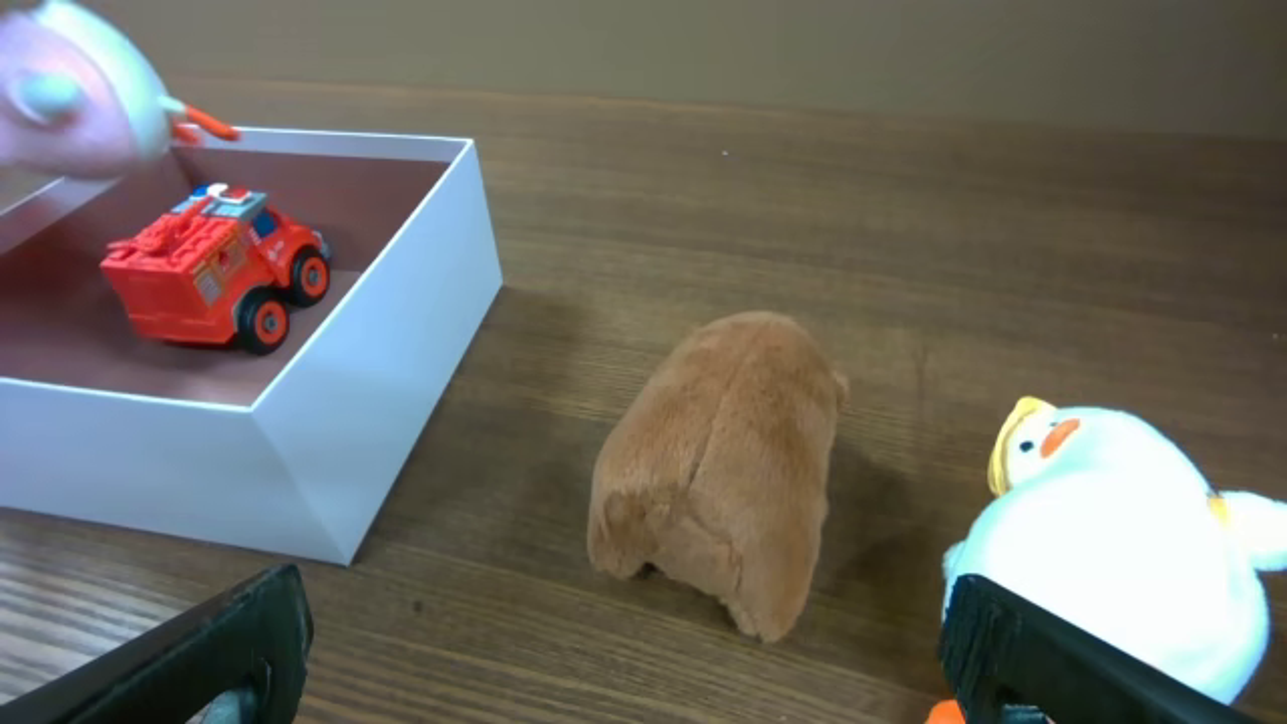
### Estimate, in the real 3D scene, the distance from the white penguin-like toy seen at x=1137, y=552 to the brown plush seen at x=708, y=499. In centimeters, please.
Straight line: 11.3 centimeters.

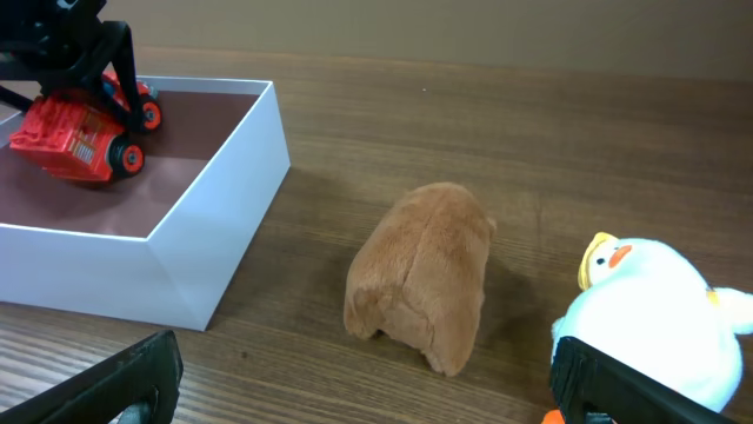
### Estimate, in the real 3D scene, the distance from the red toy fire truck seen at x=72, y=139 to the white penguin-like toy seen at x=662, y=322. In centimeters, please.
Straight line: 37.8 centimeters.

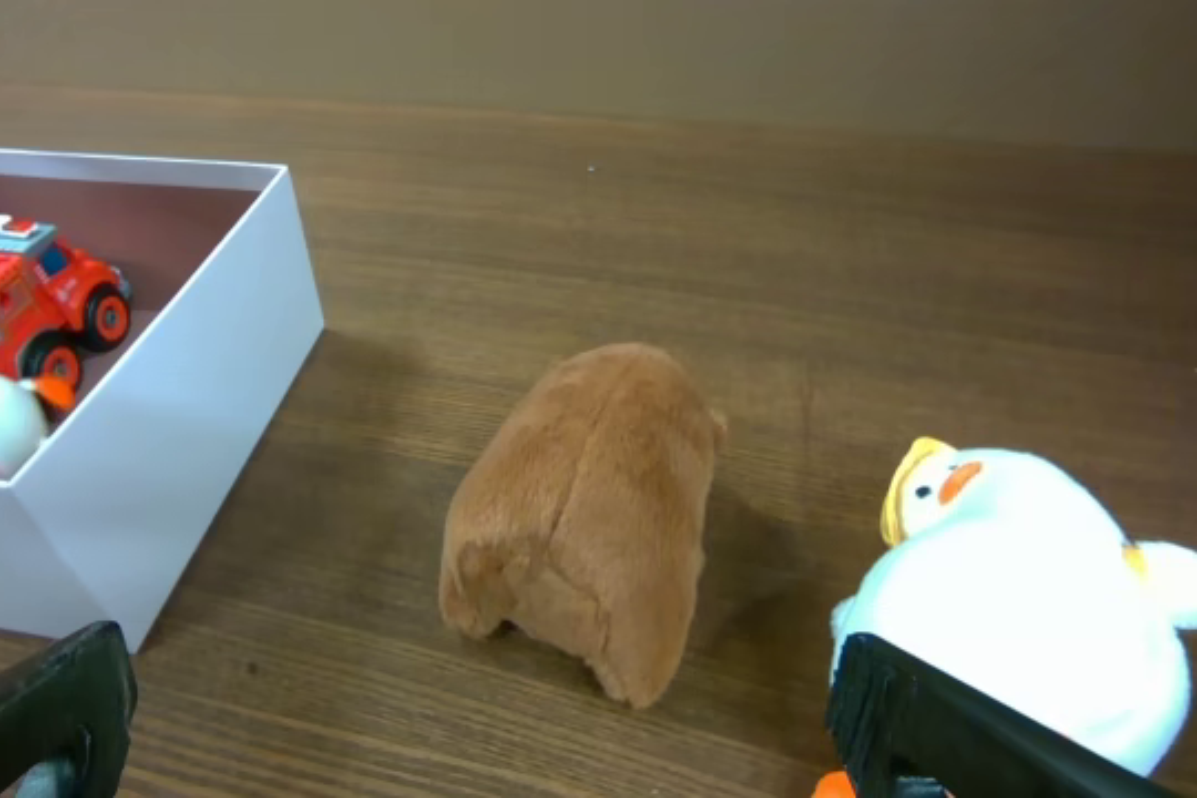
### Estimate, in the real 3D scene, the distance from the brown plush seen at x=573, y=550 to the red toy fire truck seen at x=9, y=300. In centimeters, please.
Straight line: 27.2 centimeters.

